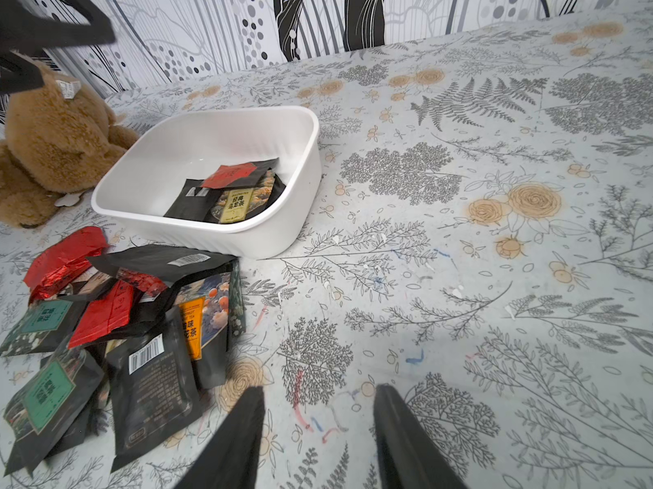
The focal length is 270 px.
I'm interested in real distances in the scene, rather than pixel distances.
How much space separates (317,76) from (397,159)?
254mm

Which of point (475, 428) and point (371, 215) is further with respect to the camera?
point (371, 215)

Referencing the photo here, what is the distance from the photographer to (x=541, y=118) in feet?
0.987

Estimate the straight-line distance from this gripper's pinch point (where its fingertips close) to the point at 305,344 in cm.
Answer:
12.8

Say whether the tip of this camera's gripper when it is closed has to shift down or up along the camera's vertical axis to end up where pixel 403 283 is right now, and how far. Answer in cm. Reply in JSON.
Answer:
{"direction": "up", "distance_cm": 2.0}

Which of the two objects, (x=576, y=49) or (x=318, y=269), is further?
(x=576, y=49)

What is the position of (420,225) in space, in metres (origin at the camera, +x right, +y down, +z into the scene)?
(0.087, -0.017, 0.259)

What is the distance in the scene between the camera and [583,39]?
1.189 feet

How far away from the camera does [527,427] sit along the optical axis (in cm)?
16.6

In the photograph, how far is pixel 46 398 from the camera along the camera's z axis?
22.5 centimetres

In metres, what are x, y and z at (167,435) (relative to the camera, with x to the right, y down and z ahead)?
(-0.114, 0.127, 0.192)

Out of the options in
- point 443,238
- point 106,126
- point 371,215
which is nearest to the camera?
point 443,238

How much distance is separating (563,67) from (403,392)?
40.4 cm

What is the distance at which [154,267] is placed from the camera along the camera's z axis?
22.5 cm

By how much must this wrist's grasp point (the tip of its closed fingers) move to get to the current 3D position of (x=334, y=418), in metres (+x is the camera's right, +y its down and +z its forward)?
(0.007, 0.061, 0.093)

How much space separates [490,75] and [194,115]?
0.385 metres

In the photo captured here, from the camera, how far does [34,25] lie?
5.47 inches

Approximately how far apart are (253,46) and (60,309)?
51.3cm

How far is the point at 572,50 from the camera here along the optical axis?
0.354 meters

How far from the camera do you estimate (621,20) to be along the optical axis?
367 millimetres

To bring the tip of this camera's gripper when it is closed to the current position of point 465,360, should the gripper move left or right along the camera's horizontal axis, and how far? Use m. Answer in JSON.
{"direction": "right", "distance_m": 0.097}

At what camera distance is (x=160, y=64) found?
602mm

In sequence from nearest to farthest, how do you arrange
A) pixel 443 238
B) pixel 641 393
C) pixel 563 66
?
pixel 641 393 → pixel 443 238 → pixel 563 66

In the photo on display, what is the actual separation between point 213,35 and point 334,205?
1.569ft

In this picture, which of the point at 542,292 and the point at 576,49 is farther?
the point at 576,49

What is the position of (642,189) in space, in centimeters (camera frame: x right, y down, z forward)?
(25.9, -4.2, 23.3)

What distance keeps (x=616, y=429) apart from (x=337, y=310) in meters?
0.175
